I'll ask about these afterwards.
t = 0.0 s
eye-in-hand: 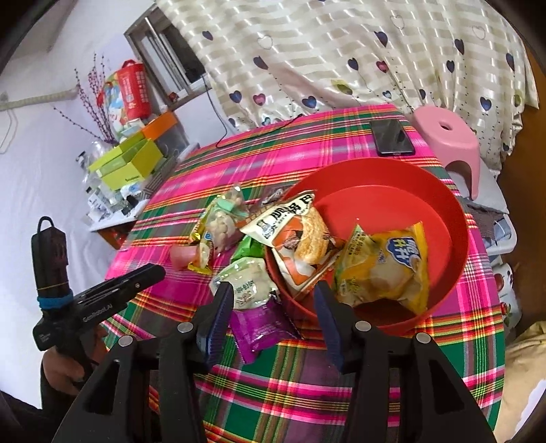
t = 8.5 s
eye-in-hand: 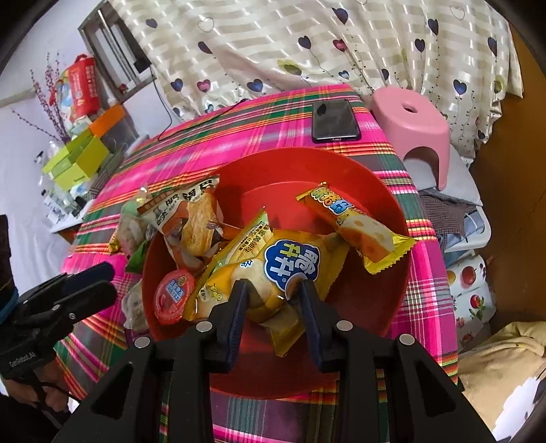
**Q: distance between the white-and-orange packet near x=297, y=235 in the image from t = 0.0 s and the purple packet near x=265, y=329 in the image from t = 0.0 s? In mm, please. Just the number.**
93

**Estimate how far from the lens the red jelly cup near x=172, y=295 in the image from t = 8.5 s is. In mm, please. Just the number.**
145

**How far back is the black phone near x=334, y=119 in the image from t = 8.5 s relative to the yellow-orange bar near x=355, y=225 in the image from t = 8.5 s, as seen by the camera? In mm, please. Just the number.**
176

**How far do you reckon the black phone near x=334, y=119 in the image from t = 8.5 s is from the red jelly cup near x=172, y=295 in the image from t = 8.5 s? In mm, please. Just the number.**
339

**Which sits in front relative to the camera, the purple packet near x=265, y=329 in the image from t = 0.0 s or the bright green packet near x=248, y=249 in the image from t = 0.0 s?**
purple packet

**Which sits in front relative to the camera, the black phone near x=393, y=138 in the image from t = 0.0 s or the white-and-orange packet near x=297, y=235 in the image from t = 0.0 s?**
white-and-orange packet

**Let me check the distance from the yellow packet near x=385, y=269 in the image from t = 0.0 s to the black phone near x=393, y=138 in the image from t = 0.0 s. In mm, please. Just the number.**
326

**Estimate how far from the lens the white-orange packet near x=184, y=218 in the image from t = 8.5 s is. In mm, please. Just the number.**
167

